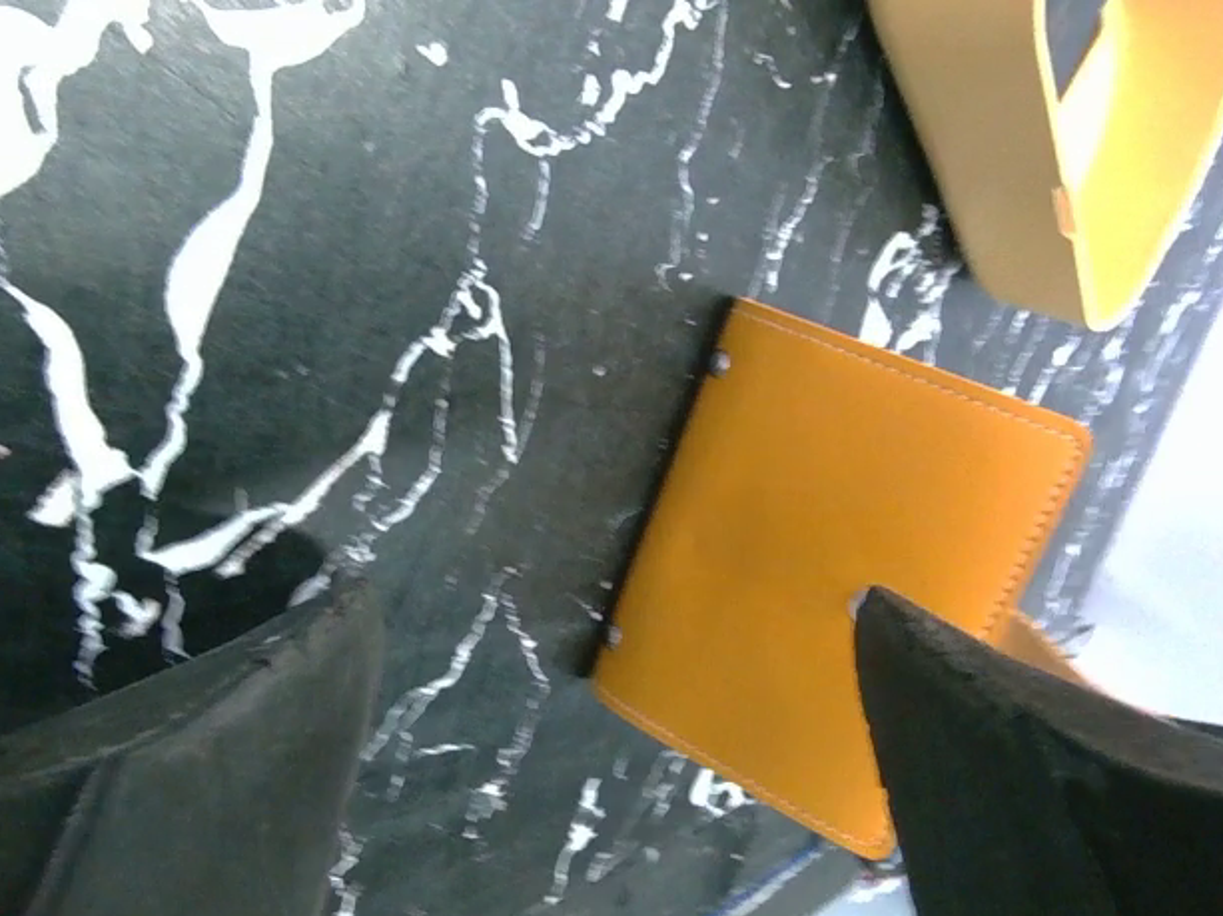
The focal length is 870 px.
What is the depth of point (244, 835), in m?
0.096
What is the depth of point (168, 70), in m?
0.104
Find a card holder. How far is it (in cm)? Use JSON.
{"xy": [868, 473], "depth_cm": 18.8}
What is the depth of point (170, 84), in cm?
10.5
